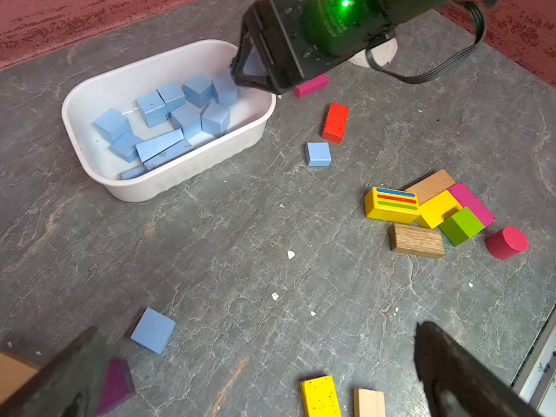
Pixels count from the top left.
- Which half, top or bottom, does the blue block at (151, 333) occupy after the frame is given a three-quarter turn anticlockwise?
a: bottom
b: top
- b
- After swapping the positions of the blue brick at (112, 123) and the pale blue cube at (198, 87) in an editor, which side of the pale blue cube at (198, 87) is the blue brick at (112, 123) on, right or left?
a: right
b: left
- a
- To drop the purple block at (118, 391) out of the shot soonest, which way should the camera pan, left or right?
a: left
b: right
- b
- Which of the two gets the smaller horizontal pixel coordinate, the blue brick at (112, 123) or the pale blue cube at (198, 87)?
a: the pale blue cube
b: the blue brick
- b
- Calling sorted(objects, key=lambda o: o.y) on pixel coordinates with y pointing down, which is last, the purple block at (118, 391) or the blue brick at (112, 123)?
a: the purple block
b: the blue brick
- a
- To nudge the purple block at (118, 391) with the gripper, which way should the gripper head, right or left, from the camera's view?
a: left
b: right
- a
